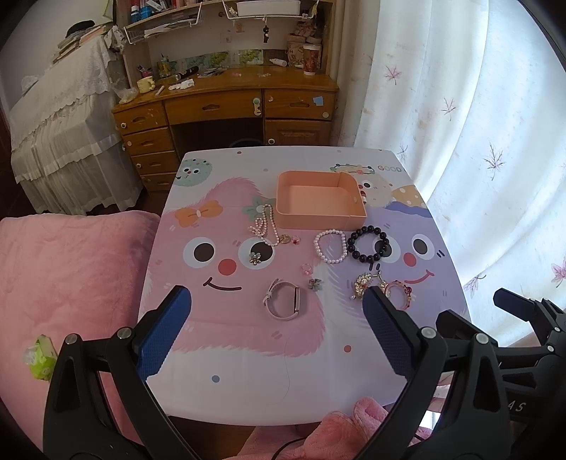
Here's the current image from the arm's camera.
**Camera-to-surface at 270,344 range?
a: 671 millimetres b: 144 millimetres c: 310 millimetres**
c

**What's nearer the camera in this picture, the surface at 298,193 or the surface at 199,309?
a: the surface at 298,193 b: the surface at 199,309**
b

**Find which of the surface at 202,63 and the surface at 194,251 lies farther from the camera.
a: the surface at 194,251 b: the surface at 202,63**
b

**Tell me whether the surface at 276,290 is closer to the camera than the surface at 302,235.
a: No b: Yes**
b

**Between the surface at 270,344 and the surface at 298,193, how far is it?
a: 78 millimetres b: 162 millimetres c: 38 millimetres d: 334 millimetres**
d

**Find the distance between the surface at 276,290 and the surface at 194,251.
a: 181 millimetres b: 295 millimetres**
a

**How far would I have to move to get from the surface at 302,235 to the surface at 202,63 in a straight line?
a: 6756 millimetres b: 677 millimetres c: 1458 millimetres d: 3138 millimetres**
c

